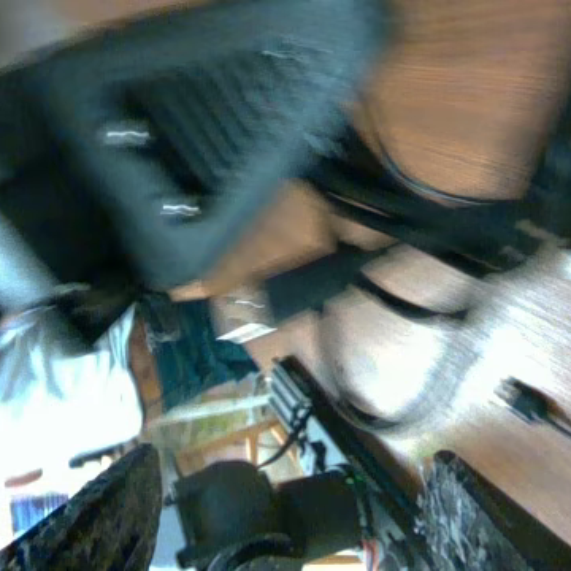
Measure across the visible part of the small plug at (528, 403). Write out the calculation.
Actual size ≈ 2.9 cm
Edge pixels: (506, 380), (543, 418)
Size in pixels = √((543 - 506)² + (418 - 380)²) = 53 px
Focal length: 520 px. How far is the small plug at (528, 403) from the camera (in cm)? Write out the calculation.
Distance = focal length × actual size / size in pixels = 520 × 2.9 / 53 = 28.5 cm
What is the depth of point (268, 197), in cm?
11.9
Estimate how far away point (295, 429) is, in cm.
51.7
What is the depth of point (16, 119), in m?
0.12
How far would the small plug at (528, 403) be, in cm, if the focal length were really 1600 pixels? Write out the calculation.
Distance = focal length × actual size / size in pixels = 1600 × 2.9 / 53 = 87.5 cm
